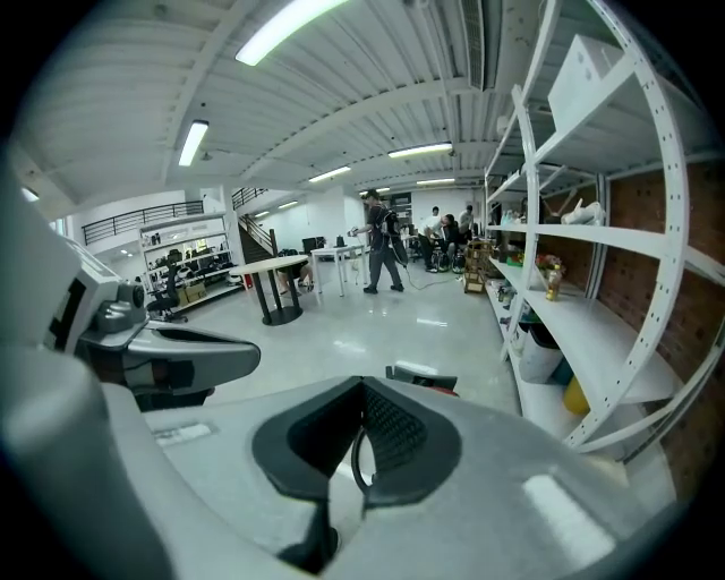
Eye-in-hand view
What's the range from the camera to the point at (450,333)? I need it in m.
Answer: 1.53 metres from the camera.
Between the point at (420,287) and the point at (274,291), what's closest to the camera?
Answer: That's the point at (274,291).
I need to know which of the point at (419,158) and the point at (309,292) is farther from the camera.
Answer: The point at (419,158), I'd say.
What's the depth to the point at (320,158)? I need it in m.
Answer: The depth is 3.28 metres.
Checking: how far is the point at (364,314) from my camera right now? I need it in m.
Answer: Its depth is about 2.06 metres.
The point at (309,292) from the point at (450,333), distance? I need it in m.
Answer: I get 2.33 metres.
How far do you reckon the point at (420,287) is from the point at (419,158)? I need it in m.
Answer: Roughly 3.49 metres.
